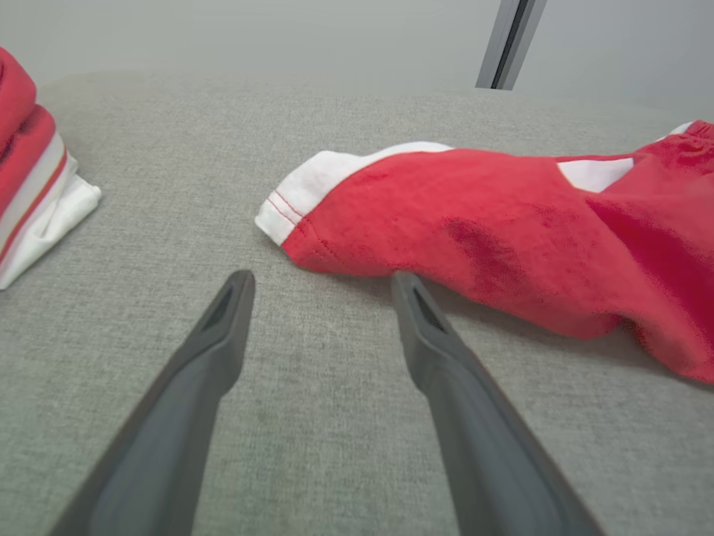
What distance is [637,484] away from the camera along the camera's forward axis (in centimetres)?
12.1

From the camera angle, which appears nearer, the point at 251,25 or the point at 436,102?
the point at 436,102

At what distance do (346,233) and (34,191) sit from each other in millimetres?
152

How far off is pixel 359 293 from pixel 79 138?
22.9cm

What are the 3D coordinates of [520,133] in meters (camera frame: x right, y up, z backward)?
(0.119, 0.098, -0.269)

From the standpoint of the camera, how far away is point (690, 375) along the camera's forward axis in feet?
0.47

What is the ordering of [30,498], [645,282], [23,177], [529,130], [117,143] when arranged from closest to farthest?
[30,498]
[645,282]
[23,177]
[117,143]
[529,130]

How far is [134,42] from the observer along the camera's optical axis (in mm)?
585

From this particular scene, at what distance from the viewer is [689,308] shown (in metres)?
0.14

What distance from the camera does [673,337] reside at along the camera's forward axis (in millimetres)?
132

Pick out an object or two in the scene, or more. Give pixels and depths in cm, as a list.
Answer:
- leg hem [288, 205]: 16.1 cm

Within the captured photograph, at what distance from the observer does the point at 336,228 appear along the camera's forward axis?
0.15 metres

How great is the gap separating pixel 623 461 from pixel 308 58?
0.67m

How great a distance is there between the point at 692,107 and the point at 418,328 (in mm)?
901

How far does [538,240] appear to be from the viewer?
0.13 meters

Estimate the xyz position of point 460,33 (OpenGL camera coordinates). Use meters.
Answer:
(0.171, 0.387, -0.594)

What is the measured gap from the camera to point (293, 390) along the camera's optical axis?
0.424ft

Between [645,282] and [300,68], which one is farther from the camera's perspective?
[300,68]
